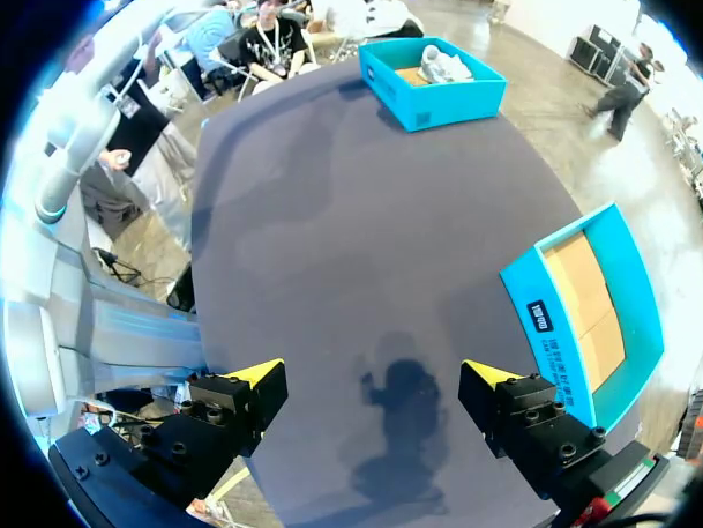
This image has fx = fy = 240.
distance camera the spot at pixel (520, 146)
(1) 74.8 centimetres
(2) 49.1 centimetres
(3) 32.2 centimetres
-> 2
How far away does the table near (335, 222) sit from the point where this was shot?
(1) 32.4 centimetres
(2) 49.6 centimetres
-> 2
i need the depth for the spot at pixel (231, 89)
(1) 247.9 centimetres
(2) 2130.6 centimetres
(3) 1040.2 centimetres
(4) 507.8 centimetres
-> 1
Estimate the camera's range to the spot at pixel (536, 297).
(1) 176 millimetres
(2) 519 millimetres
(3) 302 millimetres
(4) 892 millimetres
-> 3
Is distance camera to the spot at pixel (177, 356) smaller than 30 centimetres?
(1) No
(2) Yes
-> 1
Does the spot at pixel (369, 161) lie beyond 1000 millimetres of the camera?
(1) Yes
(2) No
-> 2
